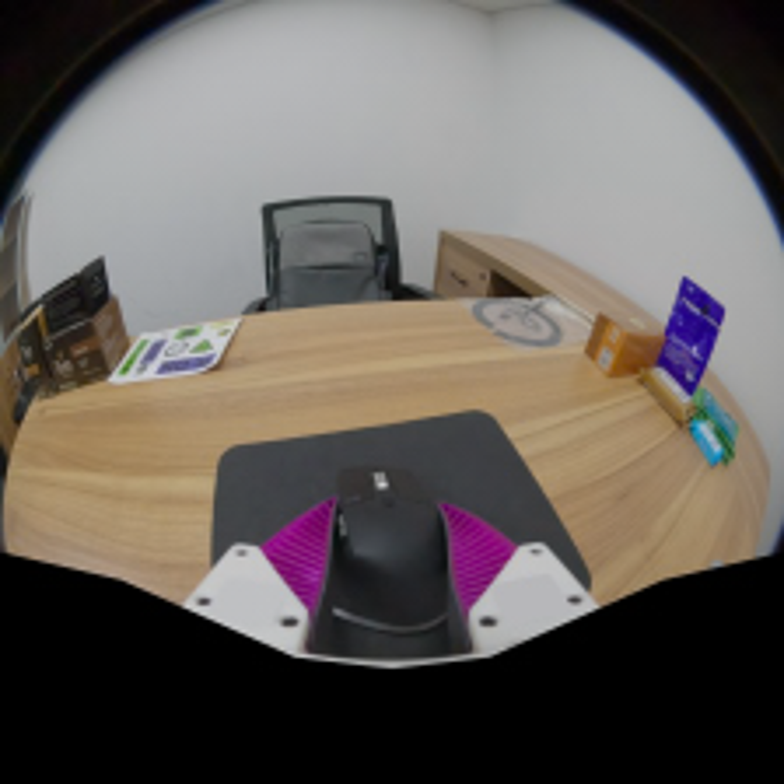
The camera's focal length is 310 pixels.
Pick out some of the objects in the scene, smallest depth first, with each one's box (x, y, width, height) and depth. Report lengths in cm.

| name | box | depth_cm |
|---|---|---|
| black mouse pad | [214, 413, 378, 175] | 24.4 |
| orange box | [584, 315, 81, 63] | 34.3 |
| white printed paper | [108, 318, 134, 67] | 34.7 |
| black office chair | [245, 196, 193, 119] | 75.1 |
| wooden drawer cabinet | [434, 245, 56, 53] | 107.7 |

